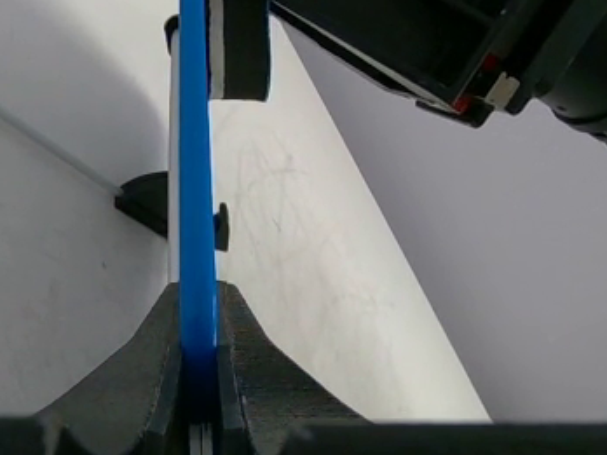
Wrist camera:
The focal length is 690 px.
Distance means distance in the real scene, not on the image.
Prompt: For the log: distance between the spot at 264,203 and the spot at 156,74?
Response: They're about 132mm apart.

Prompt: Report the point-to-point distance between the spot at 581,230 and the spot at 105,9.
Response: Close to 602mm.

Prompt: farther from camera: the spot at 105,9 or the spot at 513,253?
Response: The spot at 513,253, I'd say.

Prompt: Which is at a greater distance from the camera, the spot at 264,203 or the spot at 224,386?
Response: I think the spot at 264,203.

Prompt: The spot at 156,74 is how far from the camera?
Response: The camera is 460mm from the spot at 156,74.

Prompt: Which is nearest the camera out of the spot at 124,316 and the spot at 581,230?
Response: The spot at 124,316, I think.

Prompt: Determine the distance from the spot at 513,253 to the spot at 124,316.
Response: It comes to 617mm.

